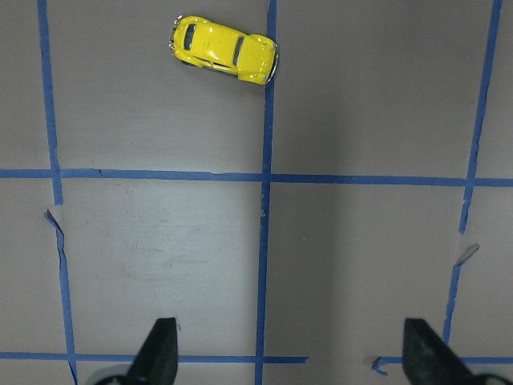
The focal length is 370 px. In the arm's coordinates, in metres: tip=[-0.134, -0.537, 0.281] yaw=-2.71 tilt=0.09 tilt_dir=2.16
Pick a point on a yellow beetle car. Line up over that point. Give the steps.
Yellow beetle car: at (202, 43)
Going straight down, the gripper lands at: (265, 195)
Gap right in the image ≈ -0.064 m
Gap up in the image ≈ 0.165 m
Image right, in the arm's axes = (cos(yaw), sin(yaw)) = (cos(-2.71), sin(-2.71)) = (-0.908, -0.418)
Image up, in the arm's axes = (-sin(yaw), cos(yaw)) = (0.418, -0.908)
Move = gap right · image right + gap up · image up = -0.064 · (-0.908, -0.418) + 0.165 · (0.418, -0.908) = (0.127, -0.123) m
Target = tip + move = (-0.134, -0.537) + (0.127, -0.123) = (-0.007, -0.660) m
Distance to move = √(0.127² + (-0.123)²) = 0.177 m
Already lined up (within 0.02 m)? 0.177 ≥ 0.02, so no
